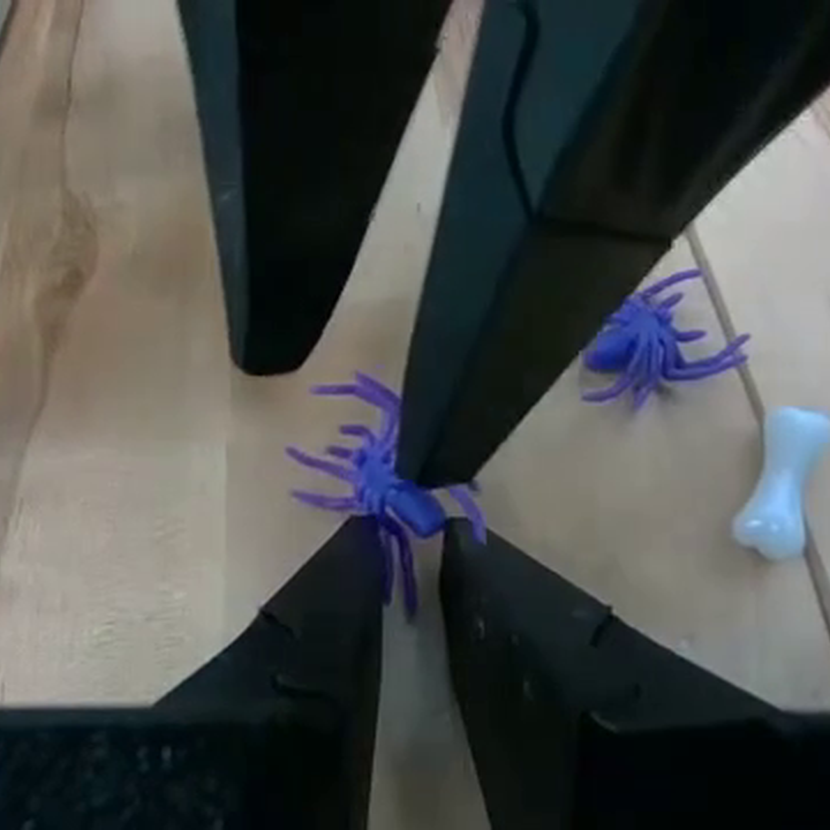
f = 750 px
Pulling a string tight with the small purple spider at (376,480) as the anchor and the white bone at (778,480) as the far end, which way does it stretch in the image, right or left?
right
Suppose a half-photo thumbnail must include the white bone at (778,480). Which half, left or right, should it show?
right
